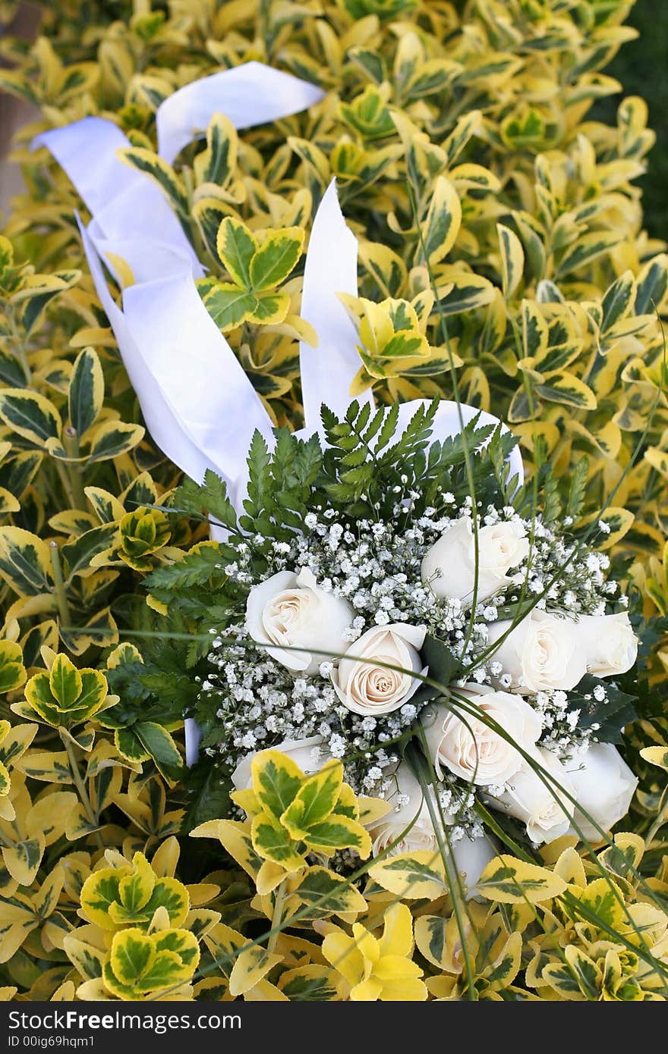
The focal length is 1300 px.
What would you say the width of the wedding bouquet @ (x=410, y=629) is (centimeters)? 27
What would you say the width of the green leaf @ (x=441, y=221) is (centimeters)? 2
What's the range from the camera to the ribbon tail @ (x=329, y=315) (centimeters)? 75
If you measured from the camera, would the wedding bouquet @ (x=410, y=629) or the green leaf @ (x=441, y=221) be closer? wedding bouquet
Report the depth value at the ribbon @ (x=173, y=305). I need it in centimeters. 76
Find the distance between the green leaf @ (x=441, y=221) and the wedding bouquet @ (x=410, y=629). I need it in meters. 0.30
